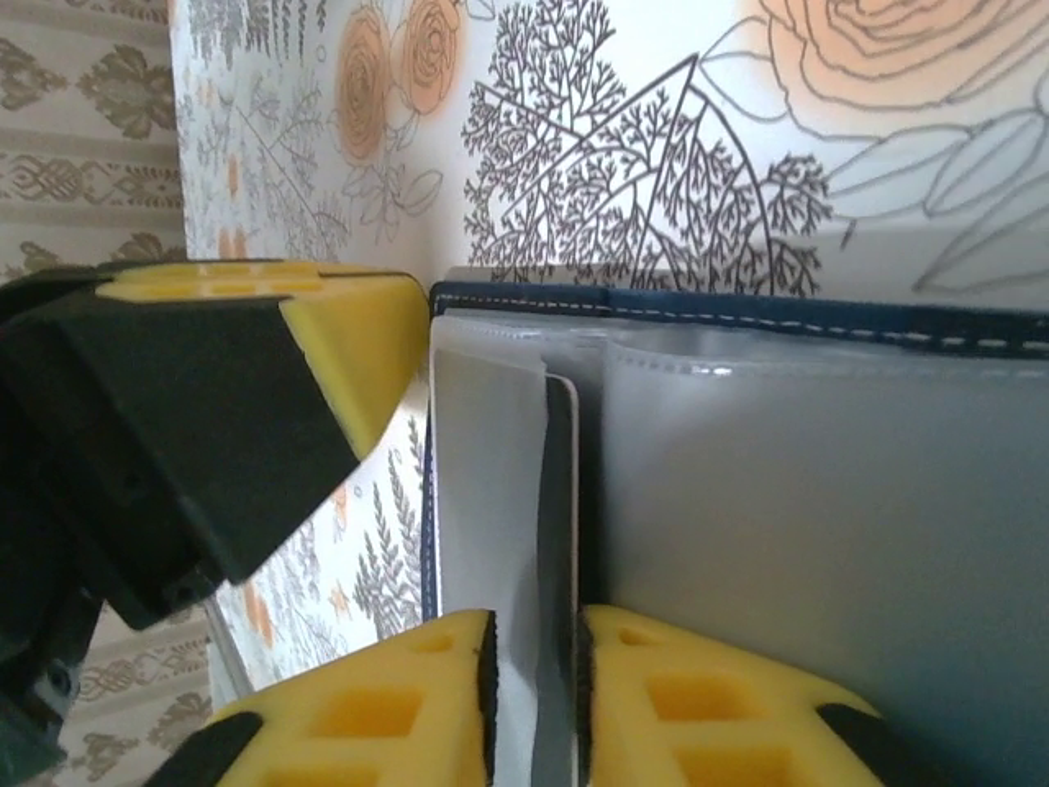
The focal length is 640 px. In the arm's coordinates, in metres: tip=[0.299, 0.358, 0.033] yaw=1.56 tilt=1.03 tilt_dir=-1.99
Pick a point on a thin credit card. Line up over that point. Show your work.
Thin credit card: at (558, 492)
Going straight down, the gripper lands at: (554, 631)
Gap right in the image ≈ 0.001 m
Gap up in the image ≈ 0.022 m
Image right, in the arm's axes = (cos(yaw), sin(yaw)) = (cos(1.56), sin(1.56)) = (0.011, 1.000)
Image up, in the arm's axes = (-sin(yaw), cos(yaw)) = (-1.000, 0.011)
Move = gap right × image right + gap up × image up = 0.001 × (0.011, 1.000) + 0.022 × (-1.000, 0.011) = (-0.022, 0.001) m
Goal = tip + move = (0.299, 0.358) + (-0.022, 0.001) = (0.277, 0.359) m
Distance to move = √((-0.022)² + 0.001²) = 0.022 m
Lined up before moving (within 0.02 m)? 0.022 ≥ 0.02, so no
